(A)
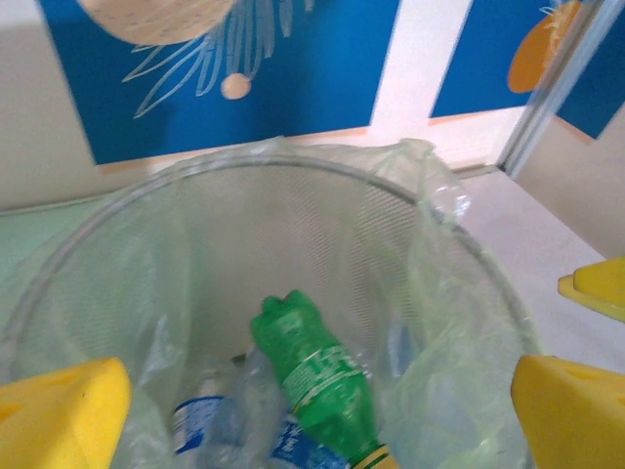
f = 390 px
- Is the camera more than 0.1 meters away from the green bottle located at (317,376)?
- yes
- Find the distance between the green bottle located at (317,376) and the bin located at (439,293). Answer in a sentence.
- It comes to 0.114 meters.
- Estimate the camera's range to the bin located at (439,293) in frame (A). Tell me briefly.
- 0.223 meters from the camera.
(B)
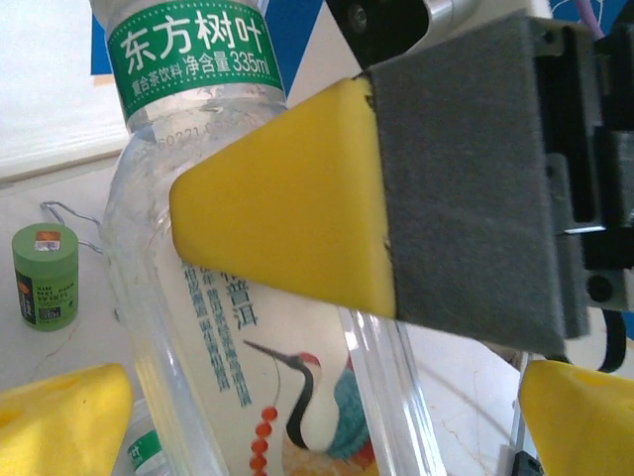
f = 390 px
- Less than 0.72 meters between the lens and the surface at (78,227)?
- yes
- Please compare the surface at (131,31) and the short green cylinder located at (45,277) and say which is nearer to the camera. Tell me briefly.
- Should be the surface at (131,31).
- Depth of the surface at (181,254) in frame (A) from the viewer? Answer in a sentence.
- It's 0.283 meters away.
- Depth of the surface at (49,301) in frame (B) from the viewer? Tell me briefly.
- Around 0.366 meters.
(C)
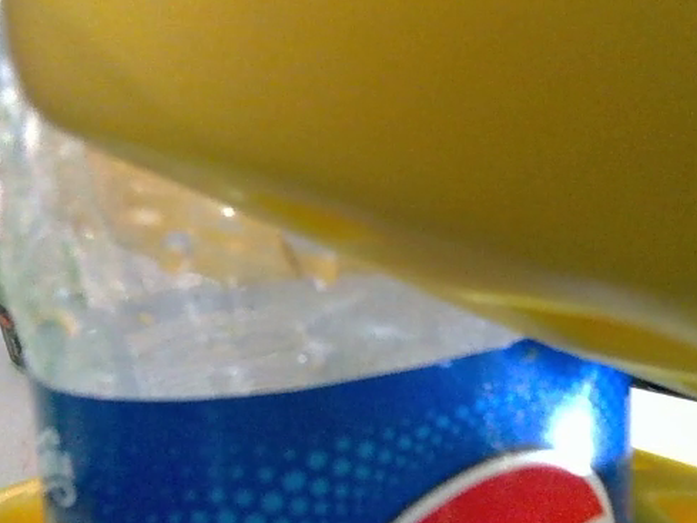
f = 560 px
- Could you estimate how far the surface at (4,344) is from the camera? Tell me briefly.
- 0.437 meters, roughly.
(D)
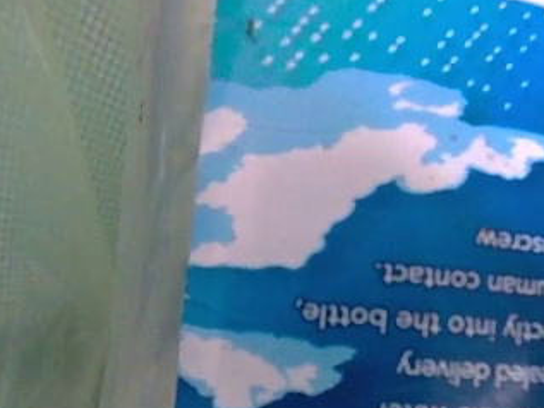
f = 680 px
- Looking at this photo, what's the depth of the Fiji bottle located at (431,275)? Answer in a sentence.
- Its depth is about 0.050 meters.
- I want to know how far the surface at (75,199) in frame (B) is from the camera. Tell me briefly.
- About 0.535 meters from the camera.
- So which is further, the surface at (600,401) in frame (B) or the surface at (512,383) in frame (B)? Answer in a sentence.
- It would be the surface at (512,383) in frame (B).
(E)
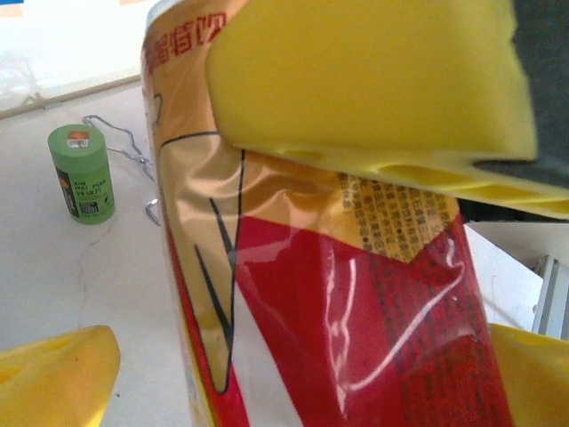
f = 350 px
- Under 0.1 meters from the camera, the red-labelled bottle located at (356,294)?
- yes
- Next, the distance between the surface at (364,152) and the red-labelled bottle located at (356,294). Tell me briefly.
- Just about 0.022 meters.
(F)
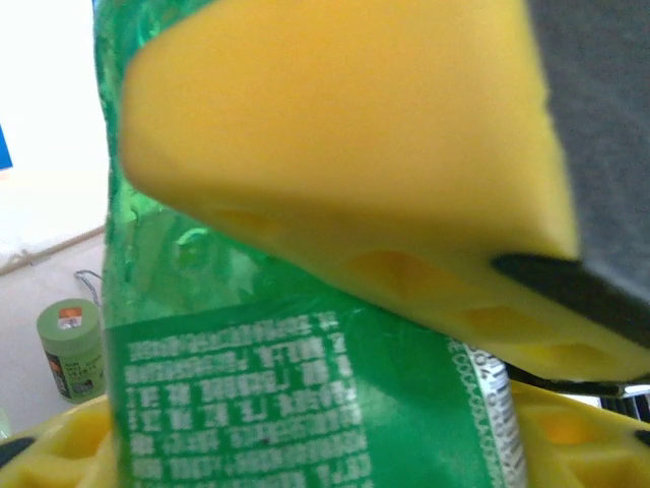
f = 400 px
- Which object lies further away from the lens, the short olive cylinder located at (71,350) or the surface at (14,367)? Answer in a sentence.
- The surface at (14,367) is further away.
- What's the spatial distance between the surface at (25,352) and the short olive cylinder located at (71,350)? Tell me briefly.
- About 0.136 meters apart.
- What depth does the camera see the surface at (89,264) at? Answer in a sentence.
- Its depth is about 0.554 meters.
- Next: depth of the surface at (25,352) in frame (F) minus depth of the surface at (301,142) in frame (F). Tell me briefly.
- 0.406 meters behind.
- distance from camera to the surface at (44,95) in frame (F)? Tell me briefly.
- Around 0.465 meters.
